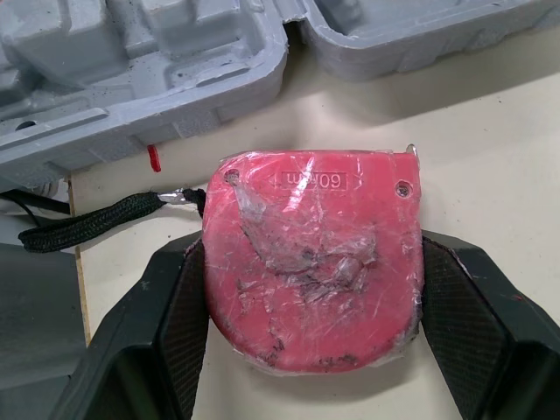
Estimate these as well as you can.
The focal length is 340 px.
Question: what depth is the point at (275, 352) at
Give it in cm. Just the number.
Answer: 8.0

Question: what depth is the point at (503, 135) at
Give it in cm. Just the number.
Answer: 11.0

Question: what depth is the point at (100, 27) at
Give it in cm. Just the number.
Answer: 11.0

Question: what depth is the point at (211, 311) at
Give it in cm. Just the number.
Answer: 8.6

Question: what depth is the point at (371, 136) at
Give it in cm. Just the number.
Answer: 11.0

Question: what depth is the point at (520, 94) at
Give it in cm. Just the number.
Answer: 11.2

